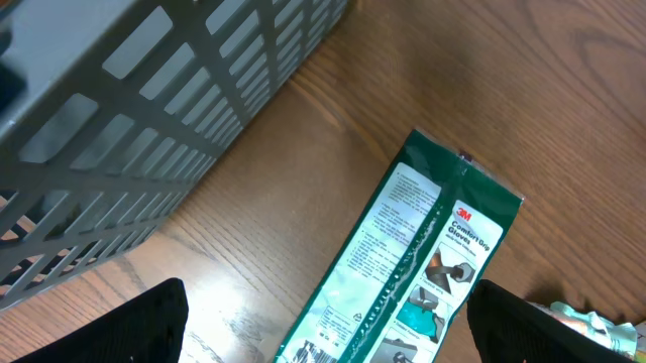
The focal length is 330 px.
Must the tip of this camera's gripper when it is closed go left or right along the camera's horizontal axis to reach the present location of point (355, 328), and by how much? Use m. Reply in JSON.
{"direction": "right", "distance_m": 0.030}

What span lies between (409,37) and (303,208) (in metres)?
0.218

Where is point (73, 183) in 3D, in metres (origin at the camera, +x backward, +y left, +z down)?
(-0.125, 0.098, 0.000)

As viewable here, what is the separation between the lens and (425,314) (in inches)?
12.38

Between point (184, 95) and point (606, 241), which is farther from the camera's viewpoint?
point (606, 241)

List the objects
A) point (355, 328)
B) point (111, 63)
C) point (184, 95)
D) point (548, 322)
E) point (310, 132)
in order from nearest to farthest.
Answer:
point (548, 322), point (111, 63), point (184, 95), point (355, 328), point (310, 132)

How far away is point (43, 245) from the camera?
0.145 meters

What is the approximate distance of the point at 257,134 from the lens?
337 mm

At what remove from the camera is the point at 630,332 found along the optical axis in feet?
1.042

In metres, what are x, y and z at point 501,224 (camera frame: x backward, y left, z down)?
(-0.337, -0.181, 0.043)

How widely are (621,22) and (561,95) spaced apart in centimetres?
11.6

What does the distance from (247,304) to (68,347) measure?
11.06 inches

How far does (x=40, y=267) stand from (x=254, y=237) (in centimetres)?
18.2

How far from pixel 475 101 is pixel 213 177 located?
289 mm

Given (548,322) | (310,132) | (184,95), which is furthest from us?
(310,132)

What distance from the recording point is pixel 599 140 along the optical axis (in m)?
0.358

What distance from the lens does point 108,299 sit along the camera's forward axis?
316mm

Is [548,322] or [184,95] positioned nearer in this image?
[548,322]

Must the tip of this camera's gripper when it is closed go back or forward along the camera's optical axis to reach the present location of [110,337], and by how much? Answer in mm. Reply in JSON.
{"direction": "back", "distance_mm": 32}

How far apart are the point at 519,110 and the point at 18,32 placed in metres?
0.400

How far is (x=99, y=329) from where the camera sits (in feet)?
0.210

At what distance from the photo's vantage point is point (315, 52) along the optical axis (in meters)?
0.348

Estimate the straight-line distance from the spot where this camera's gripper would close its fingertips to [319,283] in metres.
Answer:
0.241

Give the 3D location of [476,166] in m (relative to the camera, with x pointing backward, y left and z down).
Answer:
(-0.345, -0.160, -0.017)

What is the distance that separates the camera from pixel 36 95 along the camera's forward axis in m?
0.083

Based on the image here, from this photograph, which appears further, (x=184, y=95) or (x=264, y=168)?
(x=264, y=168)

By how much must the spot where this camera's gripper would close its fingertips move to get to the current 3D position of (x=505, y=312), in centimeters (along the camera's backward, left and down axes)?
(1.9, -4.3, -0.3)
